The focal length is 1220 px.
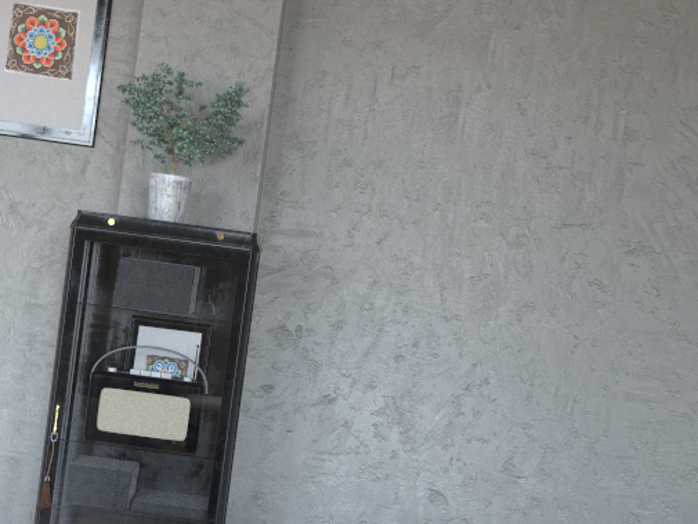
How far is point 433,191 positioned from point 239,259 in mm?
932

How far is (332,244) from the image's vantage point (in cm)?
434

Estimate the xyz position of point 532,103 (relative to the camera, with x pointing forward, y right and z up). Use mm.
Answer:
(4374, 649, 561)

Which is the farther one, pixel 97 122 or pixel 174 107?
pixel 97 122

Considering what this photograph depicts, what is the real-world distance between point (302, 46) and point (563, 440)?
168 centimetres

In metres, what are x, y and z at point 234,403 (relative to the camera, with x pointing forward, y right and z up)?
(3.72, -0.35, -0.43)

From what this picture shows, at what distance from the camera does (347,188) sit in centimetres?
434

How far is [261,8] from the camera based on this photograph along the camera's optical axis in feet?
13.6

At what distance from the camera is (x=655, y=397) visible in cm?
440

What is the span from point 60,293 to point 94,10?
1003 mm

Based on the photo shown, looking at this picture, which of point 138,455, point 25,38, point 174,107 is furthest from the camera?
point 25,38

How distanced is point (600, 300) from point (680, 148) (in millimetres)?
608

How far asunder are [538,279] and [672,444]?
0.76 m

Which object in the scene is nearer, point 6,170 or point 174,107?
point 174,107

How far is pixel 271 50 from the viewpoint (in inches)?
163

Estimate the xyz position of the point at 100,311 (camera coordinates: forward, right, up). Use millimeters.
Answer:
(3691, -756, -151)

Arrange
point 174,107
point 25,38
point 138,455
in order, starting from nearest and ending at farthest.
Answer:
point 138,455, point 174,107, point 25,38

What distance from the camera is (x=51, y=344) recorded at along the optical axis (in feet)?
14.1

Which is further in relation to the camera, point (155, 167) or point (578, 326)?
point (578, 326)

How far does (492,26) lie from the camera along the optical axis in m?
4.36

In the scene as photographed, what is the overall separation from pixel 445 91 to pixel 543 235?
24.3 inches

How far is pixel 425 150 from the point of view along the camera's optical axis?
14.3ft

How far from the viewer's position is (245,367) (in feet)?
13.1
